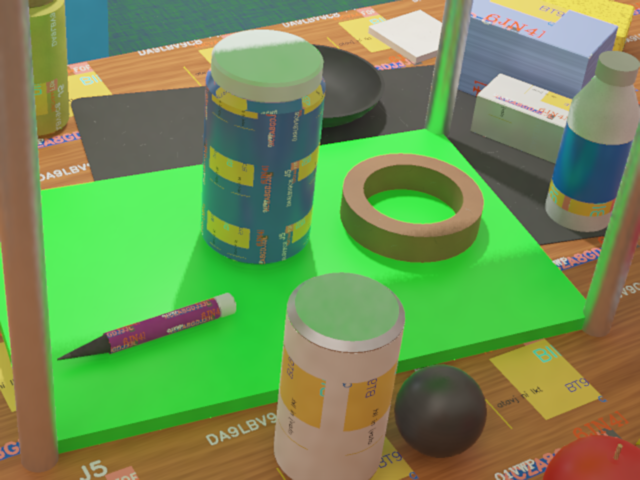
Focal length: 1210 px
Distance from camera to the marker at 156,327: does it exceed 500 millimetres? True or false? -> True.
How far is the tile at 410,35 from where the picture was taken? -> About 1165 millimetres.
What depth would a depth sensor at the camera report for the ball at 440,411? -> About 712 millimetres.
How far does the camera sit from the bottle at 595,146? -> About 899 millimetres.
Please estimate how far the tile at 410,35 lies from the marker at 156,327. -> About 500 millimetres.
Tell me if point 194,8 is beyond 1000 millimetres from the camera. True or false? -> True.
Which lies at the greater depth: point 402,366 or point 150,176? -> Point 150,176.
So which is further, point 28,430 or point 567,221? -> Point 567,221.
